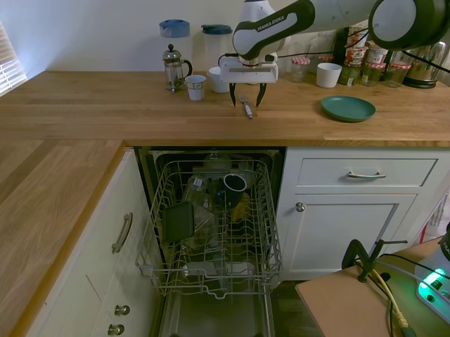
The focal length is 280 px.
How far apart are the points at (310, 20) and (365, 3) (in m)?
0.109
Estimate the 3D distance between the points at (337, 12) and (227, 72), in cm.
42.0
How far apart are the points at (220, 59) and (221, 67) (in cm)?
2.5
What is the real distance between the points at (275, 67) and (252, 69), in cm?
7.9
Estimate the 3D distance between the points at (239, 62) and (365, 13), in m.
0.427
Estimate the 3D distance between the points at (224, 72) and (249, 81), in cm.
9.3
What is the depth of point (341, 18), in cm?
59.1
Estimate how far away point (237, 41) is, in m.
0.750
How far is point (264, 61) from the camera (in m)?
0.898
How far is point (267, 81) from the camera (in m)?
0.963
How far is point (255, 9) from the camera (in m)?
0.790
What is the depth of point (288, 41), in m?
0.795
